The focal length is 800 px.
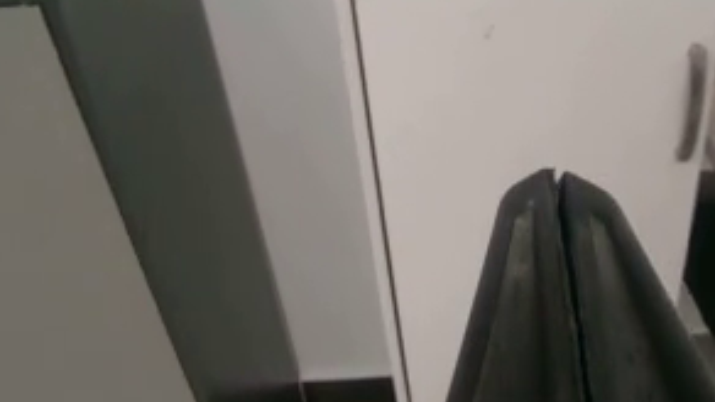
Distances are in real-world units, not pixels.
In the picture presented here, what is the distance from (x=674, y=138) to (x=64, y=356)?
598mm

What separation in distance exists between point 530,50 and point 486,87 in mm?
44

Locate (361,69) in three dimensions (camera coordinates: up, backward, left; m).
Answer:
(0.095, -0.611, -0.002)

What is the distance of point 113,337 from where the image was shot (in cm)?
80.8

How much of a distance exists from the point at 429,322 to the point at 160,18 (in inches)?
14.77

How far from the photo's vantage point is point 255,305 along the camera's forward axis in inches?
42.26

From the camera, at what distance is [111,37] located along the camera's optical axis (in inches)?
27.10

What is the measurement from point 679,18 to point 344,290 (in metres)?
0.714

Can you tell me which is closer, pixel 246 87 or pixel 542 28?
pixel 542 28

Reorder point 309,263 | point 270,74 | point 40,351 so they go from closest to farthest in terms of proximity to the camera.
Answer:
point 40,351, point 270,74, point 309,263

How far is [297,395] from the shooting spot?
4.160ft

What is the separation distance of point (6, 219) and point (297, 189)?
409 mm

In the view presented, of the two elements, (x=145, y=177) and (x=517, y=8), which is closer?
(x=517, y=8)

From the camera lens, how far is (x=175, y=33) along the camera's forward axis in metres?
0.836

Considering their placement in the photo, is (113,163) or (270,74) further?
(270,74)

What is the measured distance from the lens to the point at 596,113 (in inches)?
24.58

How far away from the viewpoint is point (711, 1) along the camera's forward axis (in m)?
0.559

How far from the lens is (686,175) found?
65.0 cm

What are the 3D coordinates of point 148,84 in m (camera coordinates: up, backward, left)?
(0.100, -0.762, 0.182)

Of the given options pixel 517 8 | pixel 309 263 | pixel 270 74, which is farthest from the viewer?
pixel 309 263

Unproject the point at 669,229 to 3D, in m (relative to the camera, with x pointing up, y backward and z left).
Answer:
(-0.025, -0.690, -0.270)

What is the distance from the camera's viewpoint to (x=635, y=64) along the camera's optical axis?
1.955ft

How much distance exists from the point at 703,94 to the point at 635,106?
52mm
